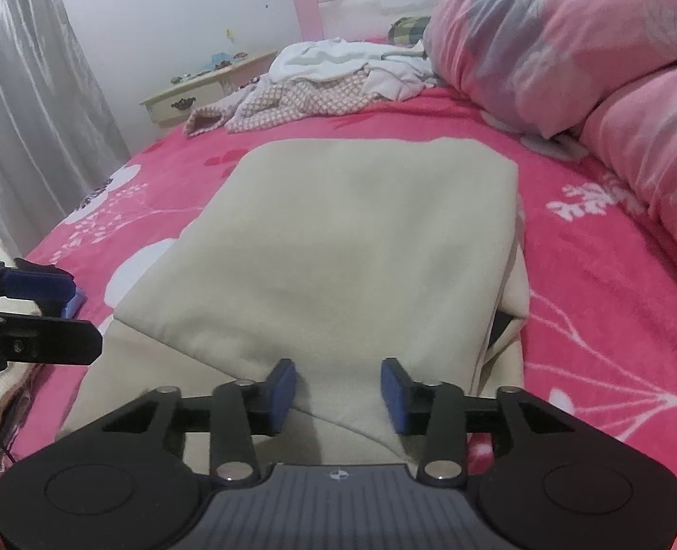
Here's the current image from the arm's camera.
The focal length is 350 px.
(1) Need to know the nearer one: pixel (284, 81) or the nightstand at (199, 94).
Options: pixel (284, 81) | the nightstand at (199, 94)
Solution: pixel (284, 81)
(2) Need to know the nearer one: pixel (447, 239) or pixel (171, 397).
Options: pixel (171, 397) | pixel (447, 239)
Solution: pixel (171, 397)
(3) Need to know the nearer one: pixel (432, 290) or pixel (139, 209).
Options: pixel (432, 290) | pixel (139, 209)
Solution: pixel (432, 290)
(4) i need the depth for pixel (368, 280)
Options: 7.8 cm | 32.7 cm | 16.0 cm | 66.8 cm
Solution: 16.0 cm
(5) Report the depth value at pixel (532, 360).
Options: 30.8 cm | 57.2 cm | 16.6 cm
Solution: 16.6 cm
